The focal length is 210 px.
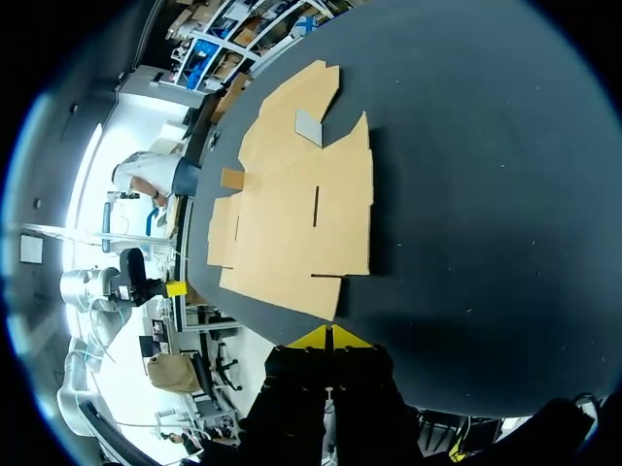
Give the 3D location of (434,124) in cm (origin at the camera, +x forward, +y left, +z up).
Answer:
(12.9, -9.0, 10.3)

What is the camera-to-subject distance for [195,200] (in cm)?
65.9

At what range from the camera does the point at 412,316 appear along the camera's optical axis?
0.133 m

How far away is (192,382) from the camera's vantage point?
66.85 inches

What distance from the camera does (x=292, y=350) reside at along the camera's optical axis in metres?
0.075

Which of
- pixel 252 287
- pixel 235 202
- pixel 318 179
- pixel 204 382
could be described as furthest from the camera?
pixel 204 382

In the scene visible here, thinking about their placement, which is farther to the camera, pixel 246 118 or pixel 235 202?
pixel 246 118

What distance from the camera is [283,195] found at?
0.249 meters

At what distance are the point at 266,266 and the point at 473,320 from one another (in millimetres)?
231

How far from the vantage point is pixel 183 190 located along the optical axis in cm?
119.6

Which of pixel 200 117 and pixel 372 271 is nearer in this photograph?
pixel 372 271

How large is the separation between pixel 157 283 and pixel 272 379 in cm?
38.0

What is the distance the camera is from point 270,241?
255 mm

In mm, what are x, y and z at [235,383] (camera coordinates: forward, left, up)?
(2046, 1177, -1765)

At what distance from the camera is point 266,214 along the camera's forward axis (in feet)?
0.883

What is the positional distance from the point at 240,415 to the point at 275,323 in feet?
10.187

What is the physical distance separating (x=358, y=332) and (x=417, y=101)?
215 millimetres

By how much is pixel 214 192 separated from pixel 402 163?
497 millimetres

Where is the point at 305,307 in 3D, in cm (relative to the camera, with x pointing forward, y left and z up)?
(19.6, 2.0, -5.8)

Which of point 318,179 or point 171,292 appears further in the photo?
point 171,292

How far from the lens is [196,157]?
1635 millimetres

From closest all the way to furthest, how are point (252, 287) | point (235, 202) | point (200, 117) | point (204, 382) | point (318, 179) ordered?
point (318, 179), point (252, 287), point (235, 202), point (200, 117), point (204, 382)

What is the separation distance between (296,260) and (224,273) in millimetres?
212
